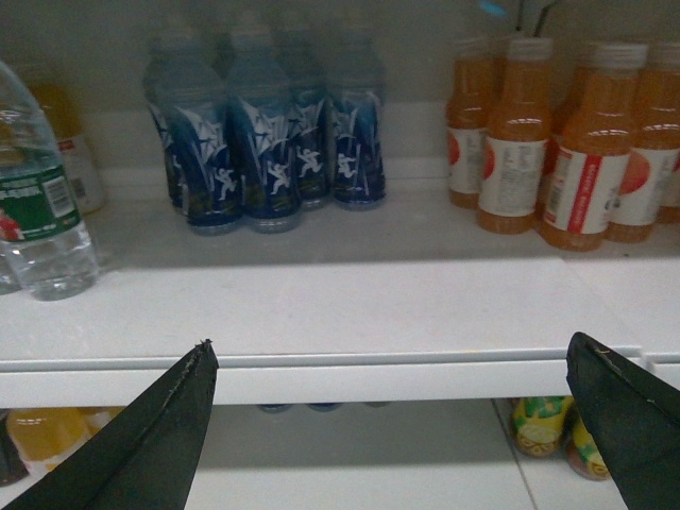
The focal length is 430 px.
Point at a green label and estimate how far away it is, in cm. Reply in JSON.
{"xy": [38, 209], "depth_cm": 34.6}
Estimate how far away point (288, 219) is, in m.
0.495
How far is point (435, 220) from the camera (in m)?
0.519
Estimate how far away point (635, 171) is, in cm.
42.6
